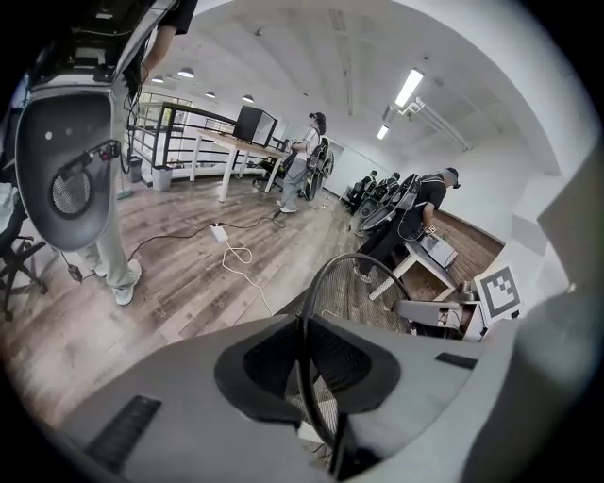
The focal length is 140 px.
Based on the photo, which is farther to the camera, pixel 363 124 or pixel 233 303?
pixel 363 124

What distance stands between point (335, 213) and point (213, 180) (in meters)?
2.93

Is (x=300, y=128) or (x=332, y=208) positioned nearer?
(x=332, y=208)

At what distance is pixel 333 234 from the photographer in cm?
254.1

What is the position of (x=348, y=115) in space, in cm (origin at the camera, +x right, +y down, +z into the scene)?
(175.5, -492.3, 426.2)

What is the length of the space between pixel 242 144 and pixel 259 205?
91.0cm

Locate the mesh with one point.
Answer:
(364, 292)

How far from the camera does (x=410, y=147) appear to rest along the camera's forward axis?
3610 millimetres

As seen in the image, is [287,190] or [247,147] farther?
[287,190]

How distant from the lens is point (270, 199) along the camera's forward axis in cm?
248.9

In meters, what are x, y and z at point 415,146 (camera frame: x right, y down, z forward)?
(3.601, -3.094, 3.329)

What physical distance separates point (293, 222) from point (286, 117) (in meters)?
5.41

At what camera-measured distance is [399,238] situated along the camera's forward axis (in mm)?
1418

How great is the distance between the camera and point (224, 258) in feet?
3.55

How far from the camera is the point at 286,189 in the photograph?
213.8cm

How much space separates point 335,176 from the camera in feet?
18.05

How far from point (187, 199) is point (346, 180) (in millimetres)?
5491

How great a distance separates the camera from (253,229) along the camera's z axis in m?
1.56
